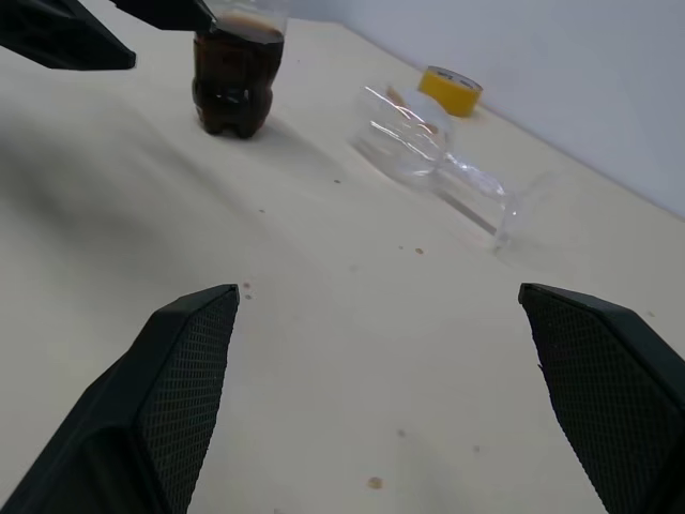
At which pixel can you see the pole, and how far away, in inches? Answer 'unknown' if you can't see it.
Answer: unknown
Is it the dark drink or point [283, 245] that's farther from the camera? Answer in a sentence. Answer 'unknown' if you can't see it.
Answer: Between point [283, 245] and the dark drink, the one that lies farther from the camera is the dark drink.
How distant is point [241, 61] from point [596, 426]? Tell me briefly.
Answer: As the crow flies, point [596, 426] to point [241, 61] is 11.8 in.
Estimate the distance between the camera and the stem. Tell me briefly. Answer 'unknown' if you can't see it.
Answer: unknown
